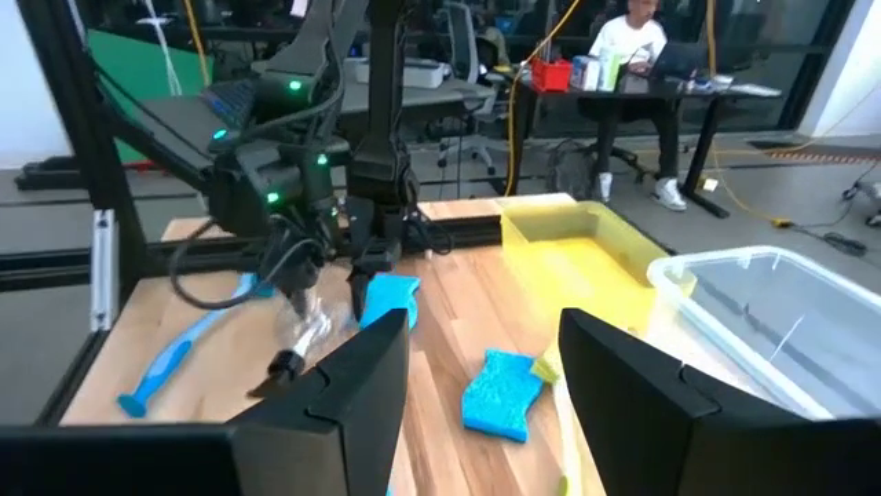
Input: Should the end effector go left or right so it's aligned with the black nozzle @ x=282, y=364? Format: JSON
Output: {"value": "left"}
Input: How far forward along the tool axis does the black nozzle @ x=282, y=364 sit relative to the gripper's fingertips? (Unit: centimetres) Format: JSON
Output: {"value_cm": 27.7}
